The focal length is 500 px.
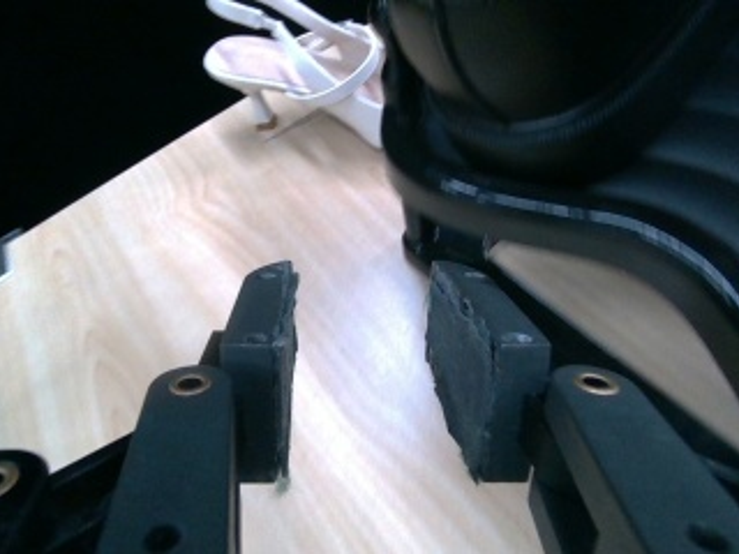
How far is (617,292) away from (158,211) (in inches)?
12.40

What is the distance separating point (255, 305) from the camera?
0.278 ft

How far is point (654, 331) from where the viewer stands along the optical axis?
255mm

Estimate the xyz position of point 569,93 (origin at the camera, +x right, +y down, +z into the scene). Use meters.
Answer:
(0.056, -0.052, 0.148)

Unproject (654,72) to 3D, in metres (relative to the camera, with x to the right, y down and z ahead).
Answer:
(0.079, -0.057, 0.148)

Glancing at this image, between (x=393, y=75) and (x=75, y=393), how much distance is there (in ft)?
0.851

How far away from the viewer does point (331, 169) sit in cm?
36.5

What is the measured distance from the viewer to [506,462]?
8.1 cm

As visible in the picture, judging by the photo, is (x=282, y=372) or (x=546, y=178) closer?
(x=282, y=372)

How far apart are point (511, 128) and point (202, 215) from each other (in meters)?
0.264

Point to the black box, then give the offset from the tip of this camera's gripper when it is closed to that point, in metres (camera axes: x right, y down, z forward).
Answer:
(712,148), offset (0.107, -0.046, 0.051)

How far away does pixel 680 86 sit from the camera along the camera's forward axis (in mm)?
158

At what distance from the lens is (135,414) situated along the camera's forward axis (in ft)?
0.907

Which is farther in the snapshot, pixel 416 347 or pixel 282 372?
pixel 416 347

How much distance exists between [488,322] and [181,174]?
0.371 meters

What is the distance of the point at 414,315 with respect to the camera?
28.3 centimetres

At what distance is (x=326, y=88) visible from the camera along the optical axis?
0.331 metres

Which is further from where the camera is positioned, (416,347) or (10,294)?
(10,294)
